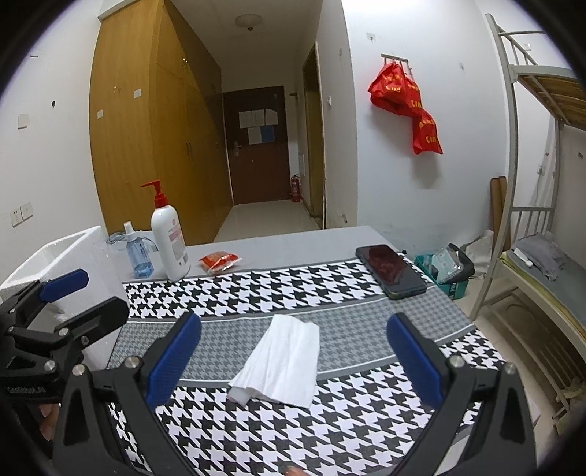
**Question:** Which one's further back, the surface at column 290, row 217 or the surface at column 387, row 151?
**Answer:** The surface at column 290, row 217.

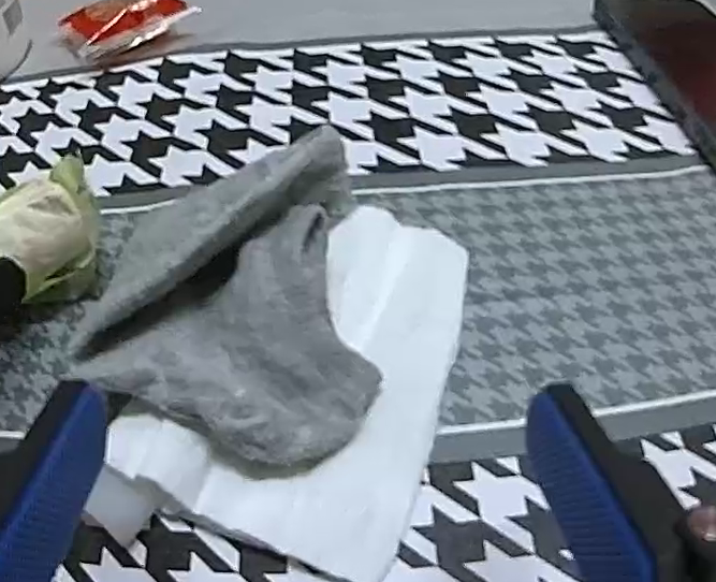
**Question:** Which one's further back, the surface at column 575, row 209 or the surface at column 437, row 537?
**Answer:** The surface at column 575, row 209.

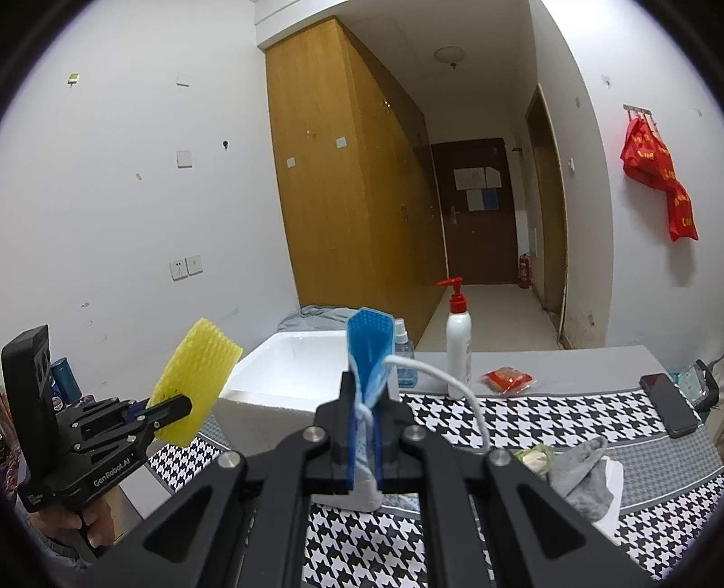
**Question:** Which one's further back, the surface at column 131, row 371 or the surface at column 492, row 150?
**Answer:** The surface at column 492, row 150.

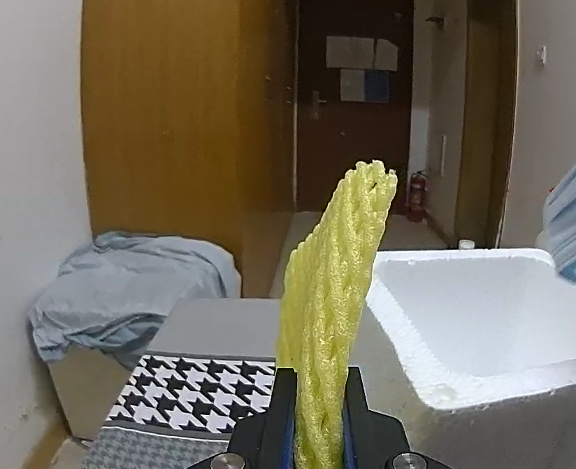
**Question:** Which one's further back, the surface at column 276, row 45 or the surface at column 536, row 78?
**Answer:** The surface at column 276, row 45.

